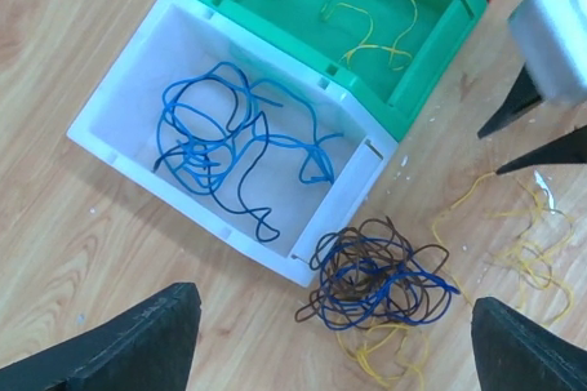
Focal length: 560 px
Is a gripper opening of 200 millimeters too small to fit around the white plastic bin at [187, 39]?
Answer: No
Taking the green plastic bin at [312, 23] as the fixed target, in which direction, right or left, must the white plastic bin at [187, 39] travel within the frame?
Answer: Right
